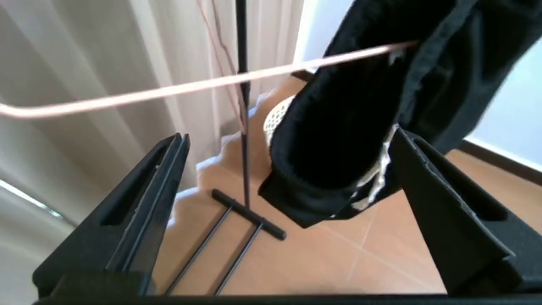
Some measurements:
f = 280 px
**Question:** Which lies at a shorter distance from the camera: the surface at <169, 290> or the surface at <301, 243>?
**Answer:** The surface at <169, 290>

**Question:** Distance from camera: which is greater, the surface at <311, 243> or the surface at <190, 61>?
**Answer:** The surface at <311, 243>

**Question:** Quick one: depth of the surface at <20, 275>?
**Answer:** ~652 millimeters

